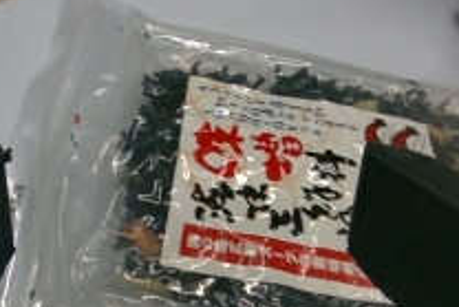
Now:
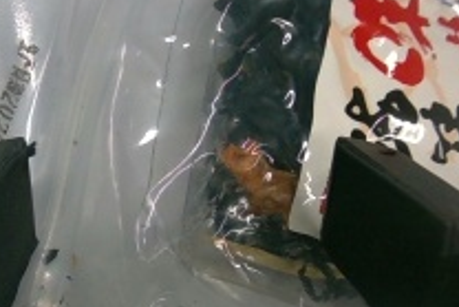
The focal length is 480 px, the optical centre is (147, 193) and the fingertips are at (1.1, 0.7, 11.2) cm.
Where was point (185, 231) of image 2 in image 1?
[100, 272]
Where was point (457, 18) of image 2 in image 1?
[264, 134]
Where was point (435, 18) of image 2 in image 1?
[248, 136]
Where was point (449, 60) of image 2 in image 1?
[255, 160]
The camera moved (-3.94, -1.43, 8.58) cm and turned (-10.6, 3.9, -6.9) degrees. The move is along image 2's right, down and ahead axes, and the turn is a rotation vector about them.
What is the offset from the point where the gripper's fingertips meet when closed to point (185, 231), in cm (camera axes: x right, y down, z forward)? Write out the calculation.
Match in image 1: (100, 272)
Lens distortion: small
Corrected for the turn = (100, 272) rotated by (10.6, -3.9, 6.9) degrees = (64, 175)
Shift in x = 64 - 185 = -121 px
Pixels from centre = 64 - 147 = -83 px
Depth = (focal length * move right - pixels from centre * move ahead) / shift = (480 * (-3.94) - (-83) * 8.58) / (-121) = (-1891.2 - (-712.14)) / (-121) = -1179.06 / (-121) = 9.7 cm
Right of the camera = (x - centre x) * depth / focal length = (185 - 147) * 9.7 / 480 = 0.8 cm
Down from the camera = (y - centre y) * depth / focal length = (231 - 193) * 9.7 / 480 = 0.8 cm
From the fingertips = (right, down, depth) - fingertips = (0.8, 0.8, 9.7) - (1.1, 0.7, 11.2) = (-0.3, 0.1, -1.5) cm
Is that point where the fingertips would close? yes
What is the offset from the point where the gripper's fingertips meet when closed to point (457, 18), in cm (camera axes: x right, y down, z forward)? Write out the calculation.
Match in image 1: (264, 134)
Lens distortion: small
Corrected for the turn = (264, 134) rotated by (10.6, -3.9, 6.9) degrees = (245, 56)
Shift in x = 245 - 457 = -212 px
Pixels from centre = 245 - 147 = 98 px
Depth = (focal length * move right - pixels from centre * move ahead) / shift = (480 * (-3.94) - 98 * 8.58) / (-212) = (-1891.2 - 840.84) / (-212) = -2732.04 / (-212) = 12.9 cm
Right of the camera = (x - centre x) * depth / focal length = (457 - 147) * 12.9 / 480 = 8.3 cm
Down from the camera = (y - centre y) * depth / focal length = (18 - 193) * 12.9 / 480 = -4.7 cm
From the fingertips = (right, down, depth) - fingertips = (8.3, -4.7, 12.9) - (1.1, 0.7, 11.2) = (7.2, -5.4, 1.7) cm
Is that point where the fingertips would close? no
